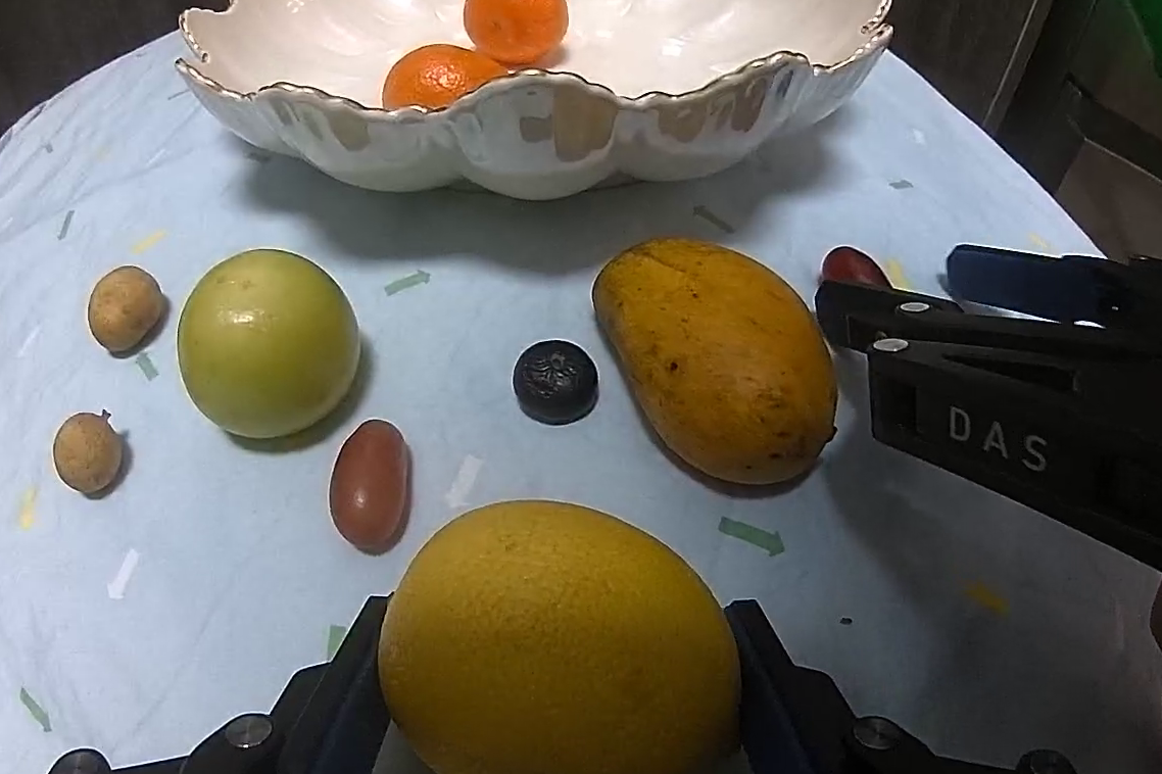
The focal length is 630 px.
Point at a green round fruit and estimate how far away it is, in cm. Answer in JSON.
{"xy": [269, 340], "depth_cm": 12.8}
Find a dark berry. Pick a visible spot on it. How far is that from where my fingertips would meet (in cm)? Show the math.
Where the fingertips would meet: at (559, 616), depth ≈ 13.1 cm
Dark berry: at (557, 381), depth ≈ 15.1 cm
Ahead = object depth - fingertip depth = 15.1 - 13.1 = 2.0 cm
Right of the fingertips ≈ -0.1 cm
Down from the fingertips ≈ -5.2 cm
Total distance = sqrt(ahead^2 + right^2 + down^2) = sqrt(2.0^2 + (-0.1)^2 + (-5.2)^2) = 5.6 cm
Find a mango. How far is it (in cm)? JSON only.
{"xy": [718, 360], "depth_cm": 12.6}
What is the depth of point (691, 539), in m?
0.139
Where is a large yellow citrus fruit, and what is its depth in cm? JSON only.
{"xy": [560, 662], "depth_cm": 7.9}
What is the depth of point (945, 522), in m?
0.139
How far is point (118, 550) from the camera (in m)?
0.135
